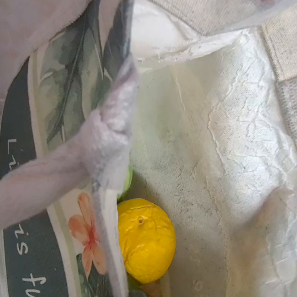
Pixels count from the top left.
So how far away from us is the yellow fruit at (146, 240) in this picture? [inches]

Approx. 9.7 in

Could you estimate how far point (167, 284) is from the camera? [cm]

Approx. 26.8 cm

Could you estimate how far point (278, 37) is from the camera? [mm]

Approx. 171 mm

